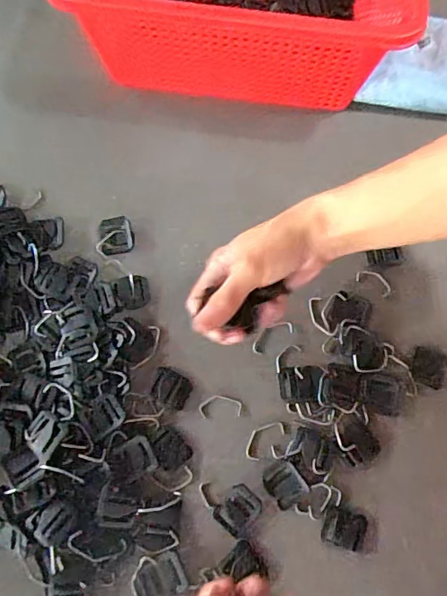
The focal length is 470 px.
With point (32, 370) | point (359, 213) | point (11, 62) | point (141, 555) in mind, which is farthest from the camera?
point (11, 62)

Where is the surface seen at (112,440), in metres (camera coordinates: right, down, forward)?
(-0.090, 0.116, 0.379)

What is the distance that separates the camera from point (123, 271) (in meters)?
0.426

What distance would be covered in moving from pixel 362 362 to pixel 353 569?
162 millimetres

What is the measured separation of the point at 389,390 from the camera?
15.75 inches

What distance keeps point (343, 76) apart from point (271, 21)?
0.103 m

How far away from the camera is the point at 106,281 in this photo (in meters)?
0.421

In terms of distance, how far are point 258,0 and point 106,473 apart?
0.507 metres

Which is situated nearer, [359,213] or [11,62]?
[359,213]

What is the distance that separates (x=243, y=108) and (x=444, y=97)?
0.662ft

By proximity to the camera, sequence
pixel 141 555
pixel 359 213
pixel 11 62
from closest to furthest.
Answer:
pixel 359 213, pixel 141 555, pixel 11 62

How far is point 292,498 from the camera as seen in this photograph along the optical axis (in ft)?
1.225

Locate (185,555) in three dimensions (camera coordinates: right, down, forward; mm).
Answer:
(-29, 200, 361)

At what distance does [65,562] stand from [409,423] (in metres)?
0.293

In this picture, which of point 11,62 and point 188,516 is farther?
point 11,62

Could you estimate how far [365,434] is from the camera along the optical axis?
1.276ft

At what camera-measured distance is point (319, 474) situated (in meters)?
0.379

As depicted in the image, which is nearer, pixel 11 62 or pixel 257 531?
pixel 257 531

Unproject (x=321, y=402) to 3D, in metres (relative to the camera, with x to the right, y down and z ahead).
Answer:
(0.083, 0.089, 0.395)

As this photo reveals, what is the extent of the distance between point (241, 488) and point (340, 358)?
0.137 m

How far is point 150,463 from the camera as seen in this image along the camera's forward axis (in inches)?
14.86

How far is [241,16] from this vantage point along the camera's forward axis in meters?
0.355

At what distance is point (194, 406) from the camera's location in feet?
1.298
